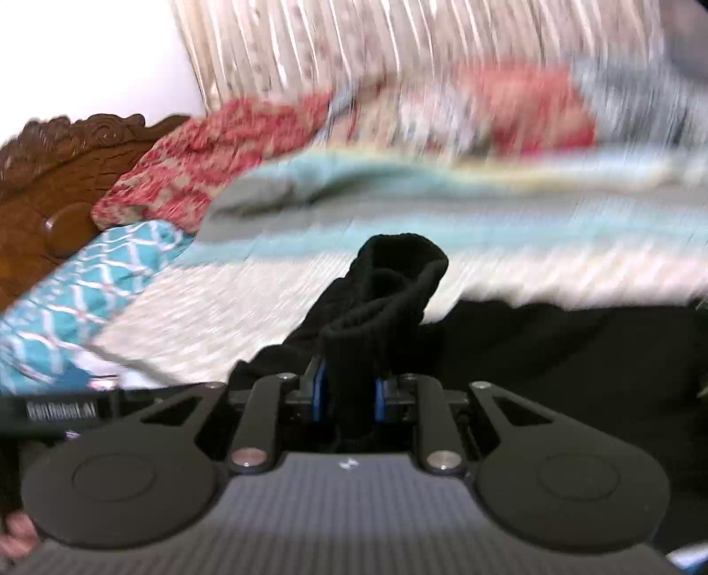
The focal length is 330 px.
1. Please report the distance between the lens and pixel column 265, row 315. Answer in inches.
about 18.2 inches
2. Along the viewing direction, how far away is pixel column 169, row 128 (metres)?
about 1.121 metres
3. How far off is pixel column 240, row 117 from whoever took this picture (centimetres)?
about 109.8 centimetres
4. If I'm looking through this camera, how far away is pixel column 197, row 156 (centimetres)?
about 101.1 centimetres
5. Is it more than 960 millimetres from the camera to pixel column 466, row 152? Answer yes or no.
no
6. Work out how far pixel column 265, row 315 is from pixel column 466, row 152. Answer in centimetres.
about 48.8 centimetres
